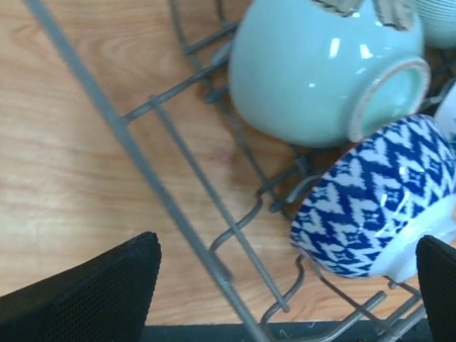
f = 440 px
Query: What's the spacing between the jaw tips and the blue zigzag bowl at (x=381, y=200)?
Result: 84 millimetres
